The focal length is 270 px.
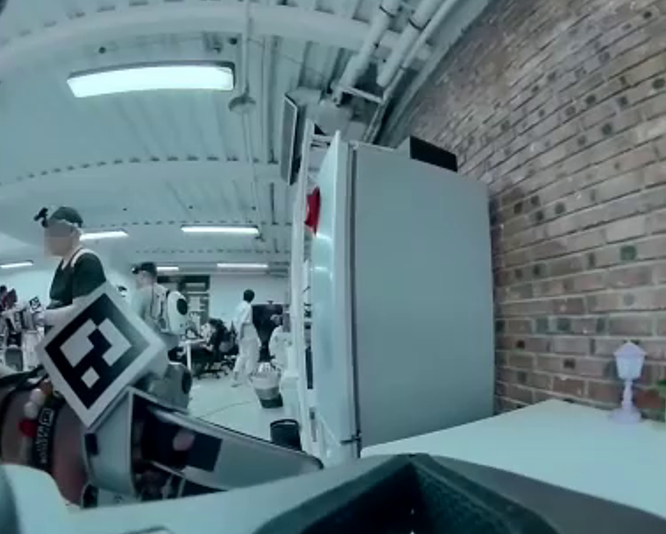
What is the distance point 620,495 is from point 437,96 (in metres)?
1.85

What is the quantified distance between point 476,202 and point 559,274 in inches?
14.98

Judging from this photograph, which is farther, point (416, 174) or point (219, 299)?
point (219, 299)

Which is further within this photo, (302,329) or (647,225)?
(302,329)

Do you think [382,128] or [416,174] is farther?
[382,128]

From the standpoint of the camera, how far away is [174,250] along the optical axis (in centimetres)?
576.2

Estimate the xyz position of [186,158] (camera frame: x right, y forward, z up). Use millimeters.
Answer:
(-1779, 3206, 1326)

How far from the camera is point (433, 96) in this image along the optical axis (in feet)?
4.81

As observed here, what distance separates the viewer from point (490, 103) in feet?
3.17

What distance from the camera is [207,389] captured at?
4168 millimetres

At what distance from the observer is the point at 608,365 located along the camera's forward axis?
400 mm

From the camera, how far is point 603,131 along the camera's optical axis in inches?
18.88

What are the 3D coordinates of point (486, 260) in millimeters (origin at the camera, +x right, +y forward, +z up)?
(513, 815, 39)

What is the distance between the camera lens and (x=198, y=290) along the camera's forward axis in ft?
18.50

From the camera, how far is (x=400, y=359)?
2.243 feet

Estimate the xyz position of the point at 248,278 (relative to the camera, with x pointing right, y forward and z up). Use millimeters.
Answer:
(-1749, 5687, -205)

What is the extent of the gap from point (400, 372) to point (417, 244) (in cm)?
37.4

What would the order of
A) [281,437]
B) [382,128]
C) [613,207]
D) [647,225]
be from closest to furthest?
[647,225] < [613,207] < [281,437] < [382,128]

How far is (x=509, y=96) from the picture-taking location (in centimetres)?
85.3

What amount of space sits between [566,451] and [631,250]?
1.652ft

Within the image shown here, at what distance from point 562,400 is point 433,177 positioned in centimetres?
80.3

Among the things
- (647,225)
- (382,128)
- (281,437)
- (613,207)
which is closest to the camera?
(647,225)

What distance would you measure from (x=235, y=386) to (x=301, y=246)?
4156 mm
